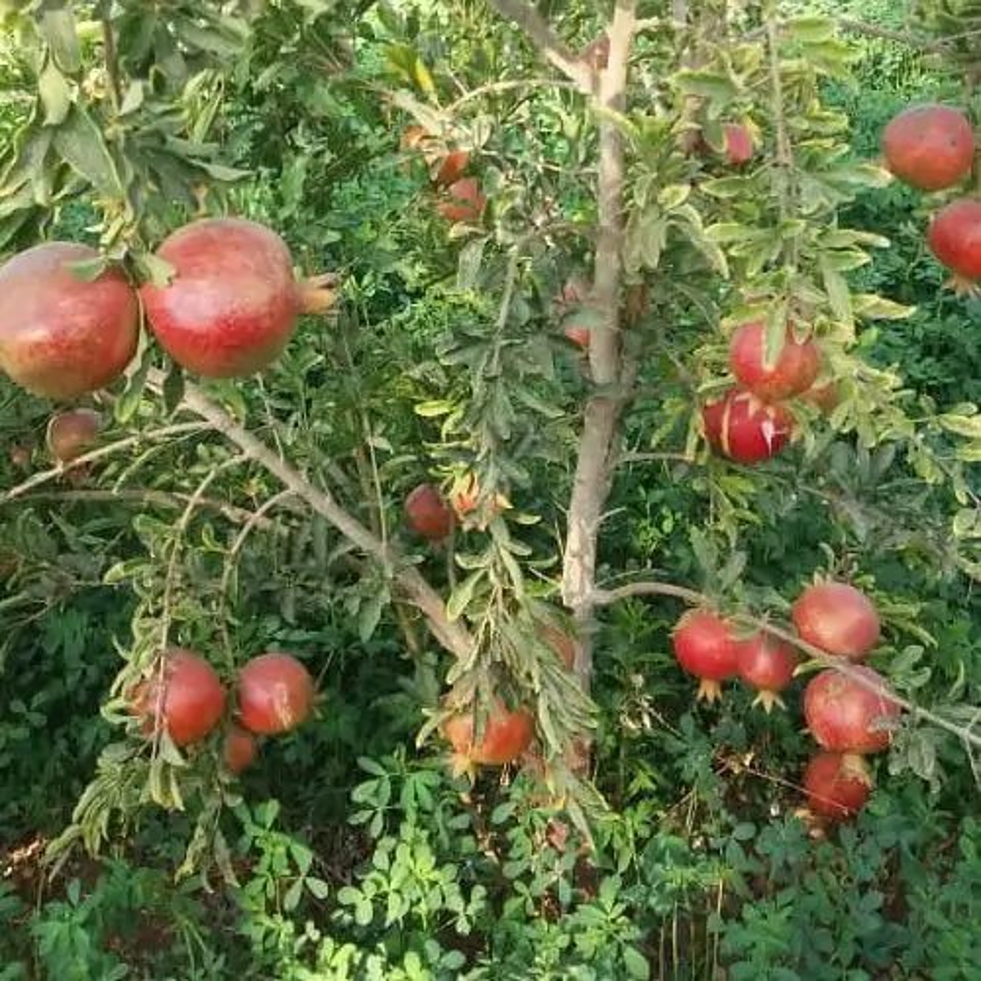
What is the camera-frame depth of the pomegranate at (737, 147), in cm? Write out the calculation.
Opposite edges: (738, 124), (738, 165)
Actual size across the view ≈ 5.2 cm
Apparent size = 165 - 124 = 41 px
Focal length ≈ 1260 px
Depth = focal length · actual size / apparent size = 1260 · 5.2 / 41 = 159.8 cm
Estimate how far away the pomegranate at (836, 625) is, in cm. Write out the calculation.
Opposite edges: (792, 619), (879, 619)
Actual size across the view ≈ 11.3 cm
Apparent size = 879 - 792 = 87 px
Depth = focal length · actual size / apparent size = 1260 · 11.3 / 87 = 163.7 cm
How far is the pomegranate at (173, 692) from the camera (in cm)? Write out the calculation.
Opposite edges: (208, 662), (148, 730)
Actual size across the view ≈ 11.8 cm
Apparent size = √((208 - 148)² + (730 - 662)²) = 91 px
Depth = focal length · actual size / apparent size = 1260 · 11.8 / 91 = 163.4 cm
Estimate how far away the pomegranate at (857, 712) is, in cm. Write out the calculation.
Opposite edges: (803, 712), (900, 712)
Actual size across the view ≈ 12.7 cm
Apparent size = 900 - 803 = 97 px
Depth = focal length · actual size / apparent size = 1260 · 12.7 / 97 = 165.0 cm
